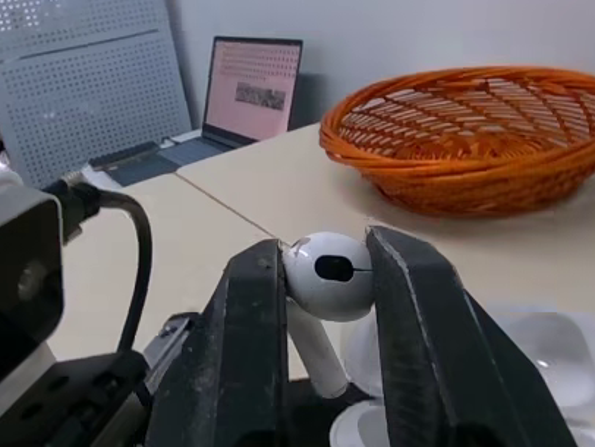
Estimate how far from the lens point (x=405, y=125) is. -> 66.1 cm
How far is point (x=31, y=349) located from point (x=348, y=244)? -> 9.6 cm
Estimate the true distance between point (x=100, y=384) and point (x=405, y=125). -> 56.0 cm
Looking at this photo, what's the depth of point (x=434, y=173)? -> 46.5 cm
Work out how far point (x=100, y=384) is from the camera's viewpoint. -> 15.4 cm
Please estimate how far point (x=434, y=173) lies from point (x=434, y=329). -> 41.0 cm
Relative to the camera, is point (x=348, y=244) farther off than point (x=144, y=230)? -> No
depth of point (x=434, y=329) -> 6.9 cm
